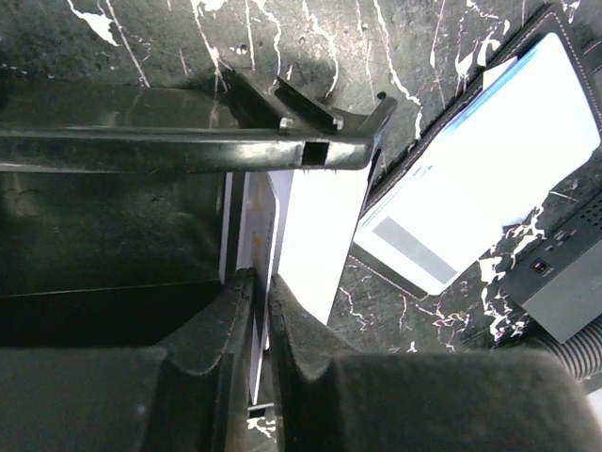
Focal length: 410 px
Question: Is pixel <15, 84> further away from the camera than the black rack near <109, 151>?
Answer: yes

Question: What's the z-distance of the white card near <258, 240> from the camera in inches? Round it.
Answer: 6

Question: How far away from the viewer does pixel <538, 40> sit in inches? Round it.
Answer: 8

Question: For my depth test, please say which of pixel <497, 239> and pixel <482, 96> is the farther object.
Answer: pixel <497, 239>

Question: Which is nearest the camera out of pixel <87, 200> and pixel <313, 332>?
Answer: pixel <313, 332>

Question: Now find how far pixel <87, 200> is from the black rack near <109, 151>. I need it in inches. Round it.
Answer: 3

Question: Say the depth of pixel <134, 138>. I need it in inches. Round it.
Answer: 4

